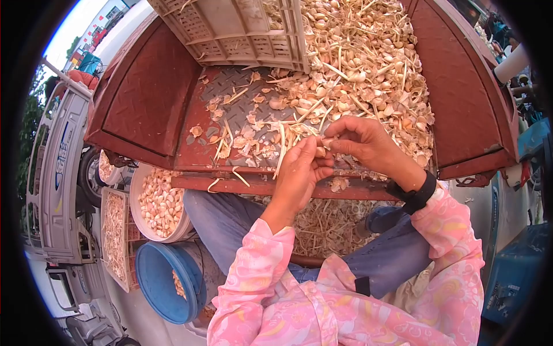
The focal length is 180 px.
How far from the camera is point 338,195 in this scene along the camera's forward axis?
0.331 meters

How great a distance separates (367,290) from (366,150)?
0.283 m

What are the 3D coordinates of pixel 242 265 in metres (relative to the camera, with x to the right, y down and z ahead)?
(-0.066, 0.138, 0.248)

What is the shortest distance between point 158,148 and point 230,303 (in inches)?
13.03

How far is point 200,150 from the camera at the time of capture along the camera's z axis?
0.360 m

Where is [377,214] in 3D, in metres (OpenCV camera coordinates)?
(0.306, 0.123, 0.518)

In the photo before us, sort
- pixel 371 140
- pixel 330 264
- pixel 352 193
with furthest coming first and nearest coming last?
pixel 330 264
pixel 352 193
pixel 371 140

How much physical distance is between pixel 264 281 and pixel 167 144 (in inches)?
13.40

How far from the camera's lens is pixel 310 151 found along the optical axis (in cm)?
25.2

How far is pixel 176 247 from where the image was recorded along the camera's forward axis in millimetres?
469

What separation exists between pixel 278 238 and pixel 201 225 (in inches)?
8.90

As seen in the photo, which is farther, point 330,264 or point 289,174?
point 330,264

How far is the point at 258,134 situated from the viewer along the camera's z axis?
35.3cm

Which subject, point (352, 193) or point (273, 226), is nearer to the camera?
point (273, 226)

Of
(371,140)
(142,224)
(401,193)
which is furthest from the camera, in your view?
(142,224)

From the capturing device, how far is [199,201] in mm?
379

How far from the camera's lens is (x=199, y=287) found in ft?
1.350

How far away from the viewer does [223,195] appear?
1.399 feet

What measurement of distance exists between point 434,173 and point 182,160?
581 mm

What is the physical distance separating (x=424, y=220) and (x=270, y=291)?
12.08 inches

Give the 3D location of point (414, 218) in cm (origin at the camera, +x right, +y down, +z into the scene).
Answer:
(20.9, 6.6, 22.2)

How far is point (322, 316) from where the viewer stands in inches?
7.51

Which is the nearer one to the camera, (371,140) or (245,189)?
(371,140)
